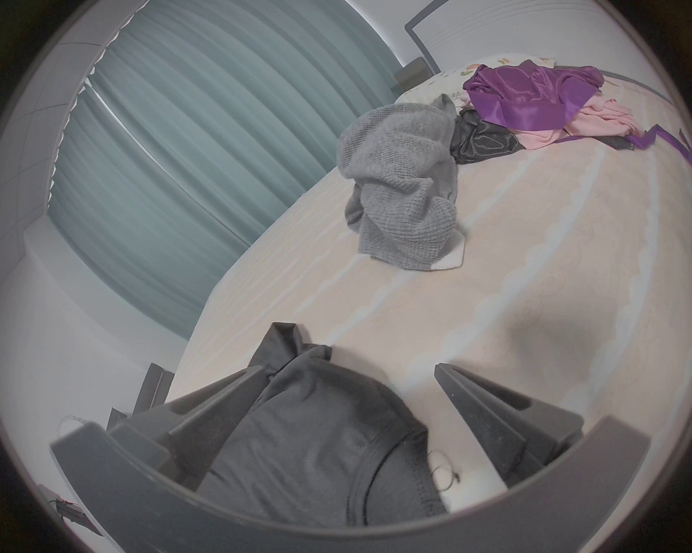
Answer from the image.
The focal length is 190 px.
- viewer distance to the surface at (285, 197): 121.8 centimeters
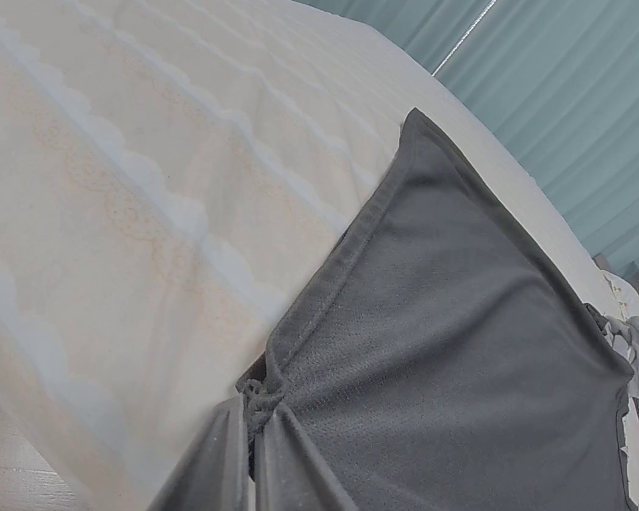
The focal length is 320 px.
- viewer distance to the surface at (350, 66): 43.8 centimeters
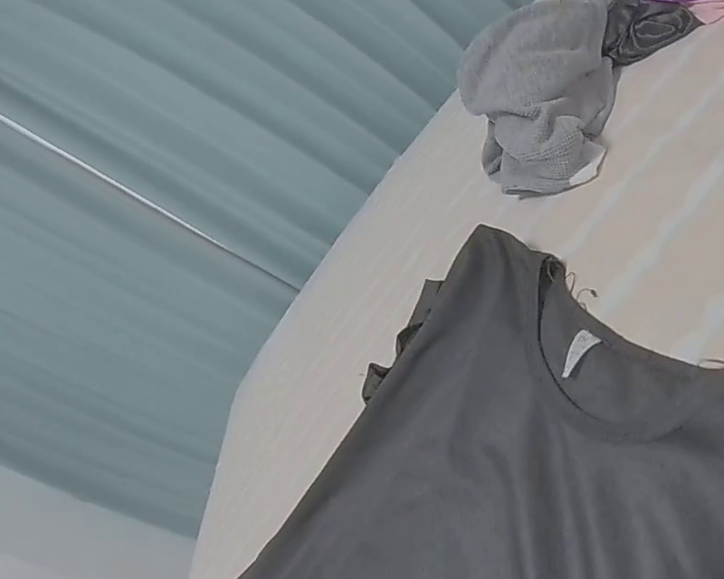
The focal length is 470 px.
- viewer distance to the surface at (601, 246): 30.6 centimeters
